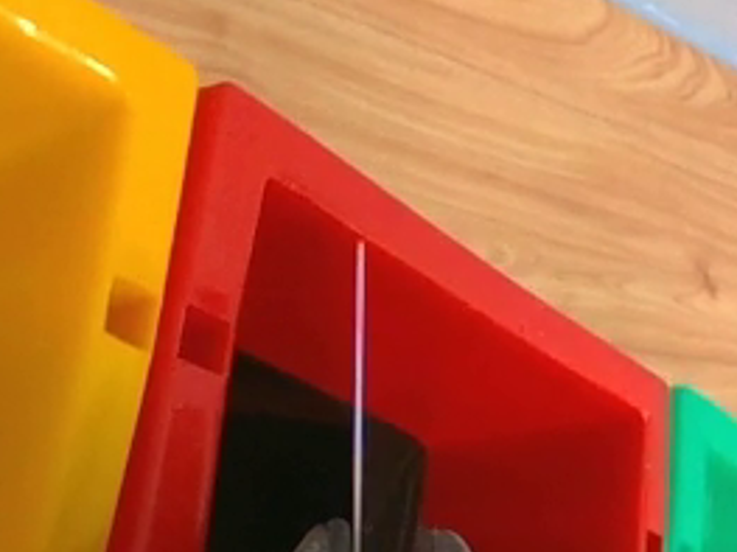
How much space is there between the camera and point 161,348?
142 millimetres

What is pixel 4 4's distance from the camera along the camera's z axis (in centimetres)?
13.6

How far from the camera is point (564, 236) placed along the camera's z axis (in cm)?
36.6

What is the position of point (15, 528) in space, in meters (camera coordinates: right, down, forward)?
(-0.038, 0.027, 0.129)

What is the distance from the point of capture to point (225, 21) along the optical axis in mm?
274

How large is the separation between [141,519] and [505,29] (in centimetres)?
25.6

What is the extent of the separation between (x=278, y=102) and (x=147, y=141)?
0.451ft

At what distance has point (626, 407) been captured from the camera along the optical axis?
22.1 cm

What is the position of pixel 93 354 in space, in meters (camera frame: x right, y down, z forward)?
(-0.030, 0.009, 0.135)

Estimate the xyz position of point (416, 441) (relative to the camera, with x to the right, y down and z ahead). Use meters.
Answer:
(0.010, 0.034, 0.245)

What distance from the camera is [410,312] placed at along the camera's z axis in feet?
0.637

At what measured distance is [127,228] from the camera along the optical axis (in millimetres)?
142

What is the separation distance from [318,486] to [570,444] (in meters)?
0.049

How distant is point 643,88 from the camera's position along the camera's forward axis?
422mm

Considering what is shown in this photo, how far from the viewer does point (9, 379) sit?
14.0cm

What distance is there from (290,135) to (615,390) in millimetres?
86
